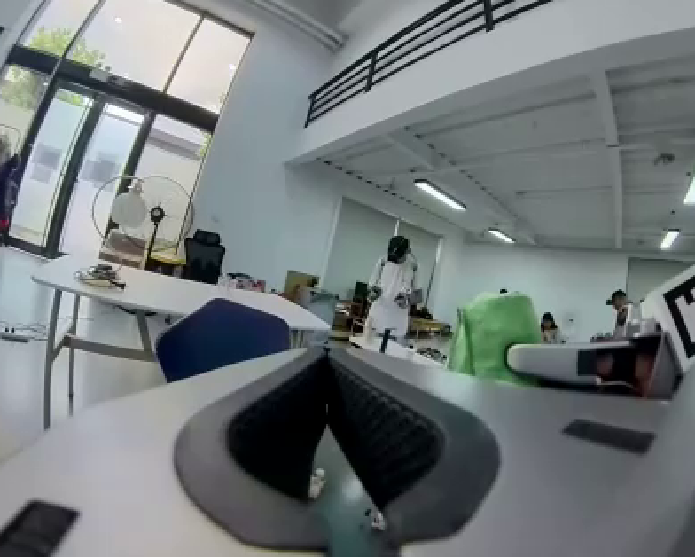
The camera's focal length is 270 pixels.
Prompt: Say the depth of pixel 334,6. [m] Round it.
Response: It's 3.05 m away.

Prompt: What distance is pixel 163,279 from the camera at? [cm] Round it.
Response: It's roughly 115 cm from the lens.

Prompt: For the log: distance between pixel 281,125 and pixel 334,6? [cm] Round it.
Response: Roughly 236 cm in a straight line.

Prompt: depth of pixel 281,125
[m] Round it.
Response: 3.65 m.

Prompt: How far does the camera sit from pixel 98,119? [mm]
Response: Somewhere near 2301 mm.

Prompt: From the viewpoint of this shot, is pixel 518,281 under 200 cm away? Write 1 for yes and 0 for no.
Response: 0

